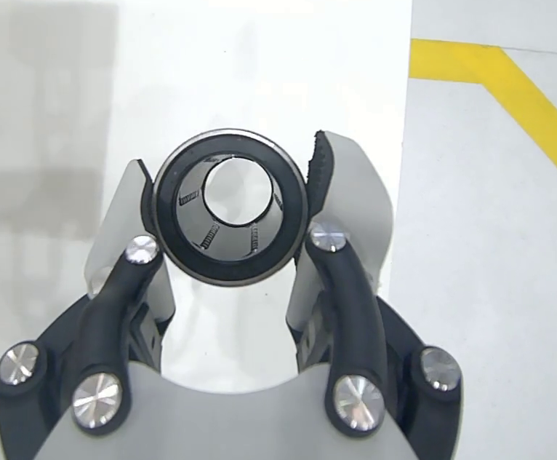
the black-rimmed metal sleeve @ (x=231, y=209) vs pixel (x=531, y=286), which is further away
pixel (x=531, y=286)
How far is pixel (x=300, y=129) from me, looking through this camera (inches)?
8.3 inches
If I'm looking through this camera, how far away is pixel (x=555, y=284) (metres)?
0.839 metres
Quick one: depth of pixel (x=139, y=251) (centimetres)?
8.9 centimetres
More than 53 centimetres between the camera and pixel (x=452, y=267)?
yes
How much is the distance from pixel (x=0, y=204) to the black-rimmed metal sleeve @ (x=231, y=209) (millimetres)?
156 millimetres
